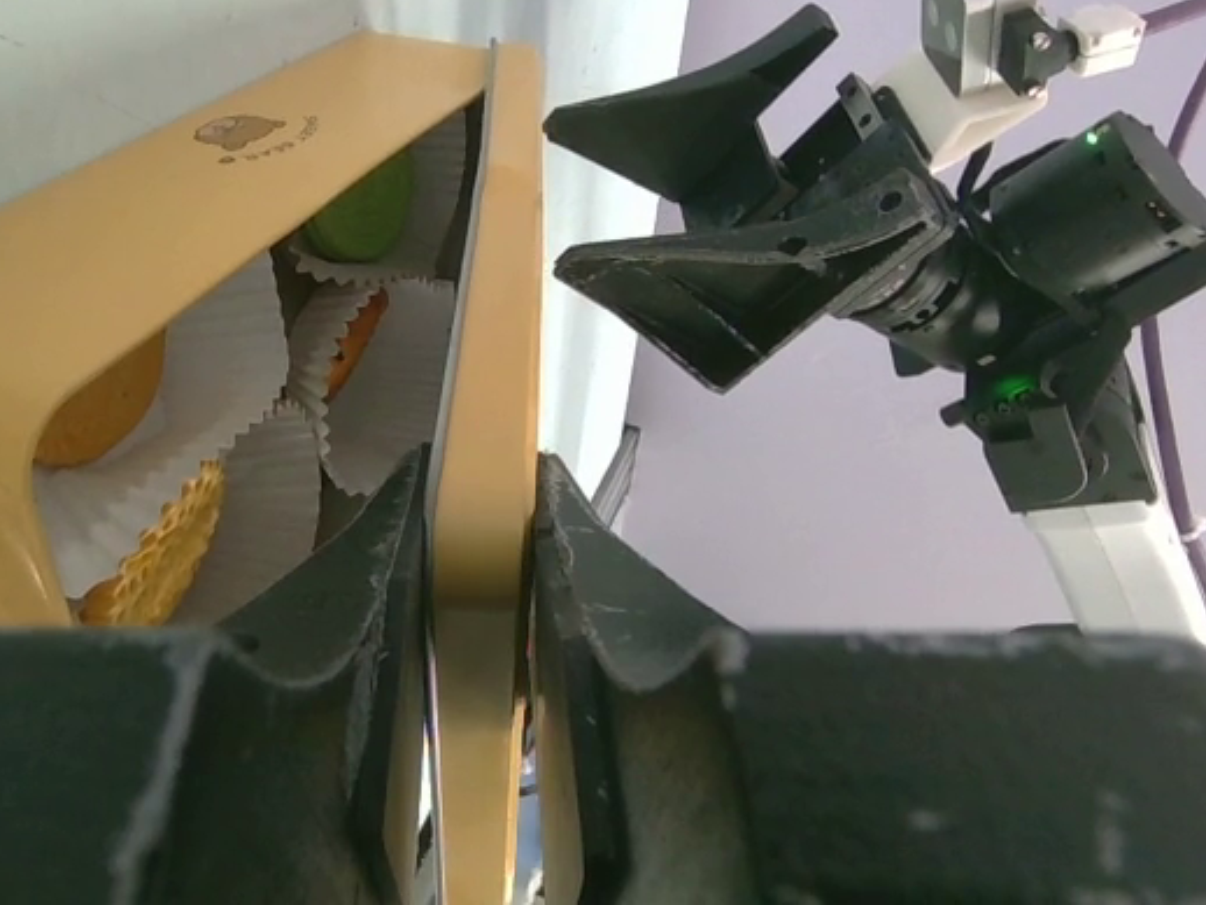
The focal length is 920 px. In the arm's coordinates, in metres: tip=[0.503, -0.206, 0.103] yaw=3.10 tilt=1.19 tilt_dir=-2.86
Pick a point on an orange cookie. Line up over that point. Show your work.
Orange cookie: pixel (103, 410)
Spot straight below the gripper: (67, 344)
Gap right in the image ≈ 0.003 m
Gap up in the image ≈ -0.018 m
Image right, in the arm's axes = (cos(yaw), sin(yaw)) = (cos(3.10), sin(3.10)) = (-0.999, 0.042)
Image up, in the arm's axes = (-sin(yaw), cos(yaw)) = (-0.042, -0.999)
Move = gap right × image right + gap up × image up = 0.003 × (-0.999, 0.042) + (-0.018) × (-0.042, -0.999) = (-0.002, 0.018) m
Target = tip + move = (0.503, -0.206) + (-0.002, 0.018) = (0.501, -0.188) m
Length of the move = √((-0.002)² + 0.018²) = 0.018 m
Lined up before moving (within 0.02 m)? 0.018 < 0.02, so yes
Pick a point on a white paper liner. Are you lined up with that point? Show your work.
White paper liner: pixel (382, 415)
Spot straight below the gripper: (67, 344)
Gap right in the image ≈ 0.082 m
Gap up in the image ≈ -0.071 m
Image right, in the arm's axes = (cos(yaw), sin(yaw)) = (cos(3.10), sin(3.10)) = (-0.999, 0.042)
Image up, in the arm's axes = (-sin(yaw), cos(yaw)) = (-0.042, -0.999)
Move = gap right × image right + gap up × image up = 0.082 × (-0.999, 0.042) + (-0.071) × (-0.042, -0.999) = (-0.079, 0.074) m
Target = tip + move = (0.503, -0.206) + (-0.079, 0.074) = (0.424, -0.132) m
Length of the move = √((-0.079)² + 0.074²) = 0.108 m
Lined up (within 0.02 m)? 0.108 ≥ 0.02, so no
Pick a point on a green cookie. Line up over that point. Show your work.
Green cookie: pixel (357, 229)
Spot straight below the gripper: (67, 344)
Gap right in the image ≈ 0.100 m
Gap up in the image ≈ -0.020 m (measured parallel to the ground, though from here the point appears above the landing spot)
Image right, in the arm's axes = (cos(yaw), sin(yaw)) = (cos(3.10), sin(3.10)) = (-0.999, 0.042)
Image up, in the arm's axes = (-sin(yaw), cos(yaw)) = (-0.042, -0.999)
Move = gap right × image right + gap up × image up = 0.100 × (-0.999, 0.042) + (-0.020) × (-0.042, -0.999) = (-0.099, 0.024) m
Target = tip + move = (0.503, -0.206) + (-0.099, 0.024) = (0.404, -0.182) m
Length of the move = √((-0.099)² + 0.024²) = 0.102 m
Lined up before moving (within 0.02 m)? 0.102 ≥ 0.02, so no
